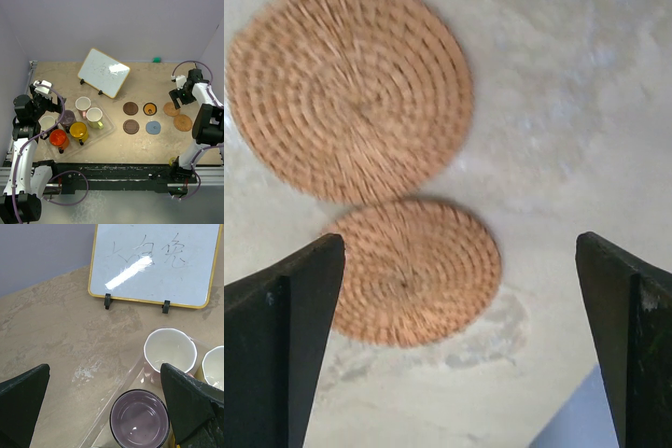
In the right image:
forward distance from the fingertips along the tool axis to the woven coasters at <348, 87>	6 cm.
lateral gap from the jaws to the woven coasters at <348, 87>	Left by 5 cm.
